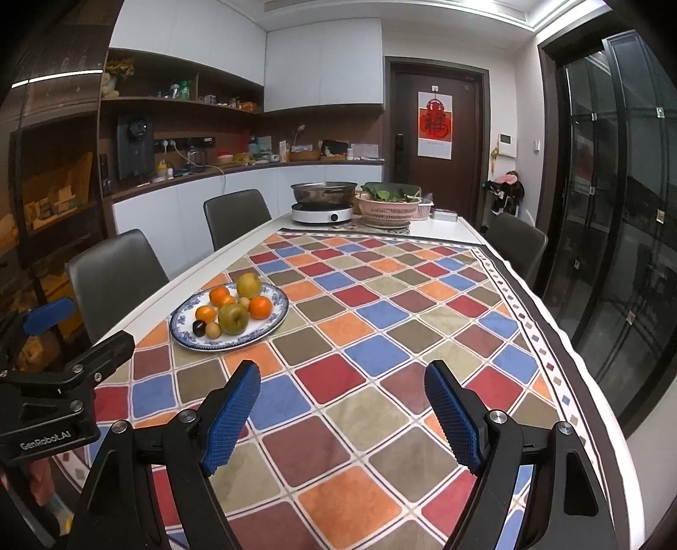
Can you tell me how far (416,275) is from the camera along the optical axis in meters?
0.57

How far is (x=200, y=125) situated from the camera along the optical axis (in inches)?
56.49

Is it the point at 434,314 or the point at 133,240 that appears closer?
the point at 434,314

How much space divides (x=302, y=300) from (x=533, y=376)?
0.41m

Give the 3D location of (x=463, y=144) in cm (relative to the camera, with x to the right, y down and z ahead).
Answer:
(114.4, -139.4, 200.1)

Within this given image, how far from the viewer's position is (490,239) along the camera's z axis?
0.87 metres

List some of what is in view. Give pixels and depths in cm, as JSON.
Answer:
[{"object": "blue-and-white plate", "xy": [212, 345], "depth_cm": 33.9}, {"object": "dark plum", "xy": [199, 327], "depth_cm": 36.4}]

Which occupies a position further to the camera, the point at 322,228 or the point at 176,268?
the point at 176,268

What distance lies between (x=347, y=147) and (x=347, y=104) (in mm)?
418

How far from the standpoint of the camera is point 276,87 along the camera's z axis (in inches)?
64.95

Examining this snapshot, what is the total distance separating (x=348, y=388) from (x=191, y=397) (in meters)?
0.20

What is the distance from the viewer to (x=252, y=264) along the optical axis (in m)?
0.63

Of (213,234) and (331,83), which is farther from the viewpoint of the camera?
(331,83)

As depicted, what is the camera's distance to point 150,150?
3.415 feet

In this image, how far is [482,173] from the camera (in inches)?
77.13

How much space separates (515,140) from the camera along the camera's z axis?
5.529 feet

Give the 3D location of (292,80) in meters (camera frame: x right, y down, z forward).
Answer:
(-0.414, -1.740, 1.600)

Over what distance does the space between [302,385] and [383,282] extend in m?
0.31
